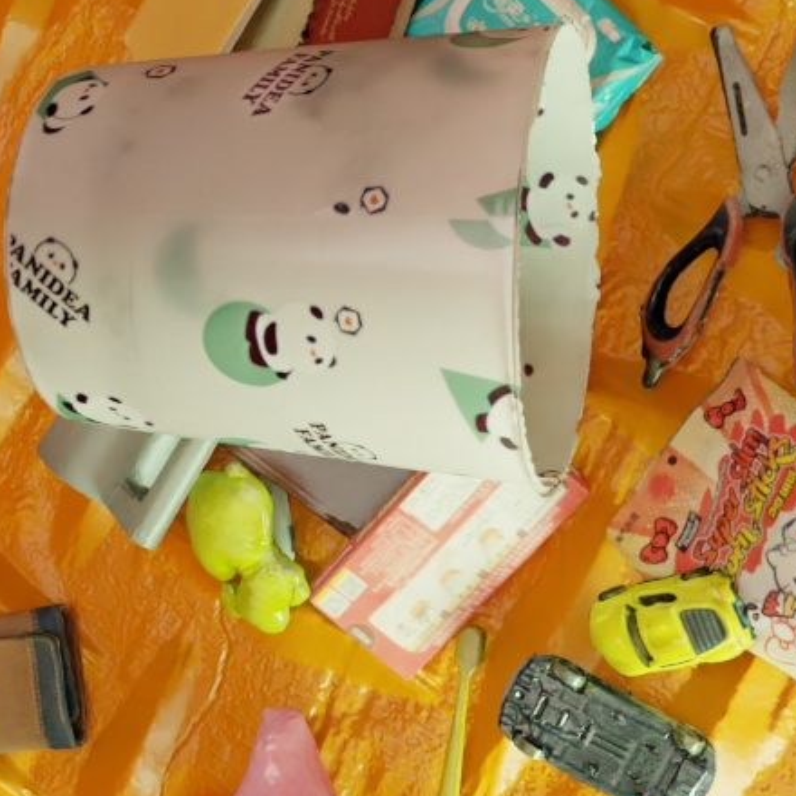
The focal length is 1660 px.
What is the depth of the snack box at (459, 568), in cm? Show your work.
Edge pixels: (571, 471), (387, 666)
Actual size: about 14.8 cm
Size in pixels = sqrt((571 - 387)^2 + (666 - 471)^2) = 268 px
Depth = focal length * actual size / size in pixels = 1660 * 14.8 / 268 = 91.7 cm
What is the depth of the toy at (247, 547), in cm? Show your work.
Edge pixels: (227, 463), (271, 634)
Actual size: about 10.3 cm
Size in pixels = sqrt((271 - 227)^2 + (634 - 463)^2) = 177 px
Depth = focal length * actual size / size in pixels = 1660 * 10.3 / 177 = 96.6 cm
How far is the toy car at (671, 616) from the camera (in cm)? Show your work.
Edge pixels: (590, 640), (744, 608)
Actual size: about 8.2 cm
Size in pixels = sqrt((744 - 590)^2 + (640 - 608)^2) = 157 px
Depth = focal length * actual size / size in pixels = 1660 * 8.2 / 157 = 86.7 cm
